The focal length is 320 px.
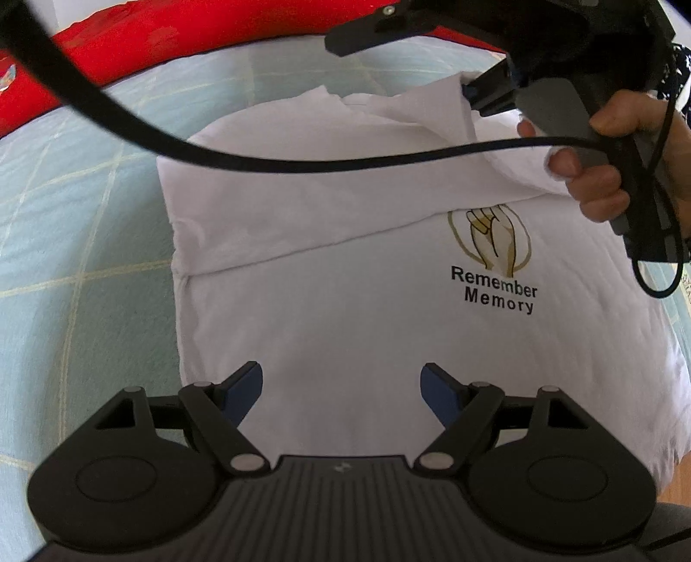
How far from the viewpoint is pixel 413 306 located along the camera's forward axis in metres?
0.199

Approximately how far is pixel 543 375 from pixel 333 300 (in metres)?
0.154

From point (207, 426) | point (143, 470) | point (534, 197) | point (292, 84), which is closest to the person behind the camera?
point (143, 470)

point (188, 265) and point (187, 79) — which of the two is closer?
point (188, 265)

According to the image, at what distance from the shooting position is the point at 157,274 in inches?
7.76

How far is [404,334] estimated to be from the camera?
0.190m

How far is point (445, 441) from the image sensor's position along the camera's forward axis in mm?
65

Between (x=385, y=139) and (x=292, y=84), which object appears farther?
(x=292, y=84)

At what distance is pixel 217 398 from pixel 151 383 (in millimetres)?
105

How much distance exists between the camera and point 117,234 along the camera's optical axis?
0.211 m

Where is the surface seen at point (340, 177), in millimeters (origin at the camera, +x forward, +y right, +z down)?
(243, -2, -90)

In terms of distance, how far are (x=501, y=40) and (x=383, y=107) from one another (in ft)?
0.715

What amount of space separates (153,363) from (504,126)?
0.426m

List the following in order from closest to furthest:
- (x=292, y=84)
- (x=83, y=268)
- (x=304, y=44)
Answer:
(x=83, y=268) → (x=292, y=84) → (x=304, y=44)

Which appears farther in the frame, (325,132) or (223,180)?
(325,132)

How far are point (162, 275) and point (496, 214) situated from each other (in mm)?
263

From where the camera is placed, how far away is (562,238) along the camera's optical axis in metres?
0.243

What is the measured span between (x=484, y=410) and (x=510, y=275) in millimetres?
169

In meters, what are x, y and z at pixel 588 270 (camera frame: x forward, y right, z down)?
(0.232, 0.225, -0.020)

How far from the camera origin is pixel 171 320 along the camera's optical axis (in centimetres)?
18.3

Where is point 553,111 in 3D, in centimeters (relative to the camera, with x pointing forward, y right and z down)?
(11.4, 10.3, -8.9)

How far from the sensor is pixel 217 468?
0.058m

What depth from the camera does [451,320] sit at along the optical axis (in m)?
0.197
